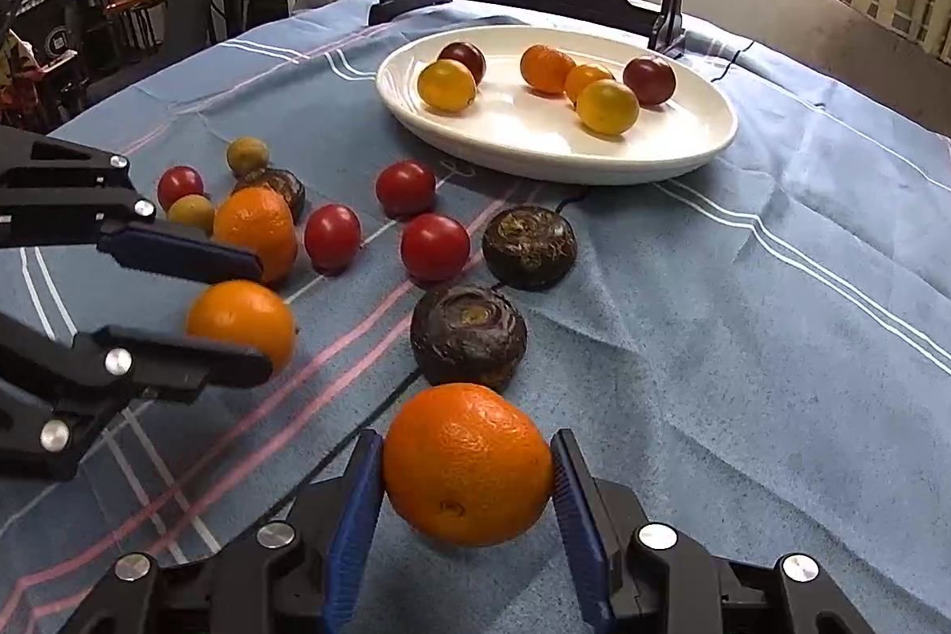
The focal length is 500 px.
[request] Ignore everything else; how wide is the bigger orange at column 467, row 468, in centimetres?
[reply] About 4 cm
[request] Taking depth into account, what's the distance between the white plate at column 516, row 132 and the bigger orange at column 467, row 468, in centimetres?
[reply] About 26 cm
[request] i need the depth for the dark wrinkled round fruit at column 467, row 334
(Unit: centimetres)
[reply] About 18 cm
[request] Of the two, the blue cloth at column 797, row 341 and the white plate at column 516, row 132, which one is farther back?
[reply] The white plate
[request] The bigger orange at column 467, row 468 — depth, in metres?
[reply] About 0.10 m
